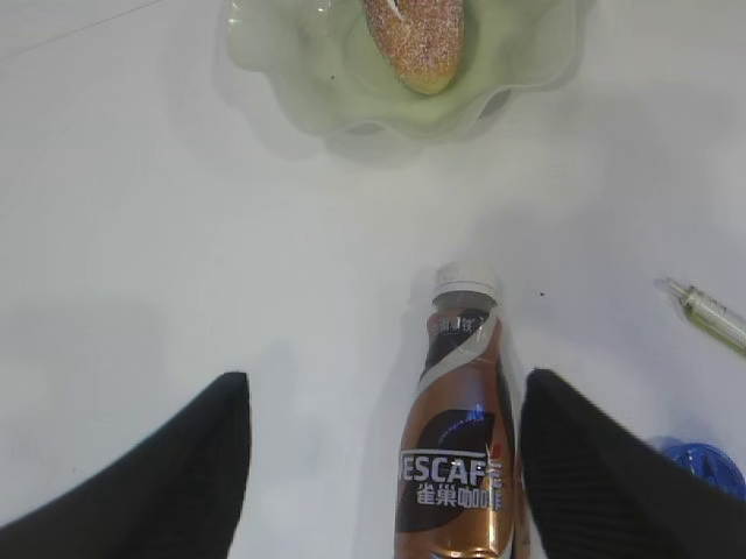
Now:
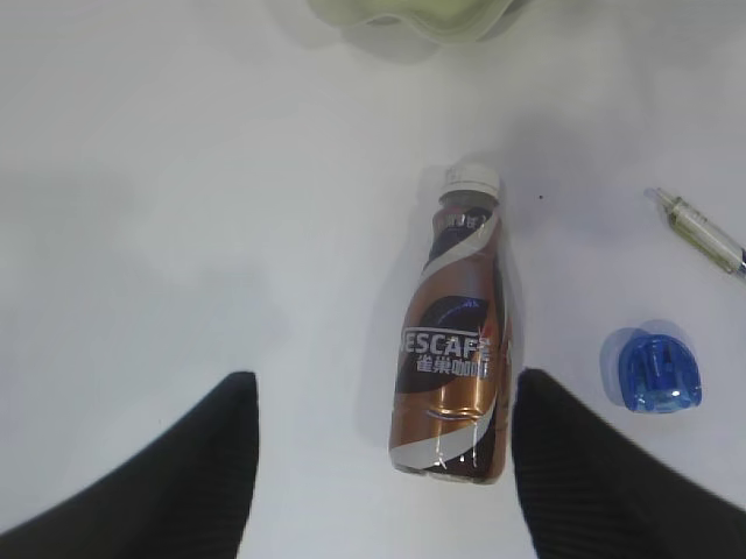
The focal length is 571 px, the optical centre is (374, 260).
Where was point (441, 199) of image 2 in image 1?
[433, 302]
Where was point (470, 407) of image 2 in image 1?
[483, 546]
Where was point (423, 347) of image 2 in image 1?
[423, 474]
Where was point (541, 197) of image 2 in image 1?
[541, 294]
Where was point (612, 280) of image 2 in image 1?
[631, 381]
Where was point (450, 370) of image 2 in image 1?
[456, 502]
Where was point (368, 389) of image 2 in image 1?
[366, 527]
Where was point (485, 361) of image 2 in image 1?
[497, 488]
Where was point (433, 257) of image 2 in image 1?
[428, 367]
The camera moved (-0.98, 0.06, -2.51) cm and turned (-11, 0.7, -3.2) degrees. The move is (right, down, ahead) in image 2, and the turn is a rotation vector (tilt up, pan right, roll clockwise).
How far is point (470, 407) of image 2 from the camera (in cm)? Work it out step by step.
Match in image 1: (483, 546)
Lens distortion: small
Without the rotation = (483, 546) rotated by (11, -0.7, 3.2) degrees = (456, 424)
Disparity in y = 424 - 407 = 17 px
Pixels from centre = 424 - 260 = 164 px
Depth = (focal length × move down - pixels from centre × move ahead) / disparity = (571 × 0.06 - 164 × (-2.51)) / 17 = (34.26 - (-411.64)) / 17 = 445.9 / 17 = 26.2 cm
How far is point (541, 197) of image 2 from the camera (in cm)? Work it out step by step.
Match in image 1: (541, 294)
Lens distortion: small
Without the rotation = (541, 294) rotated by (11, -0.7, 3.2) degrees = (535, 193)
Disparity in x = 535 - 541 = -6 px, too small to triangulate
Depth by eye ≈ 33.9 cm
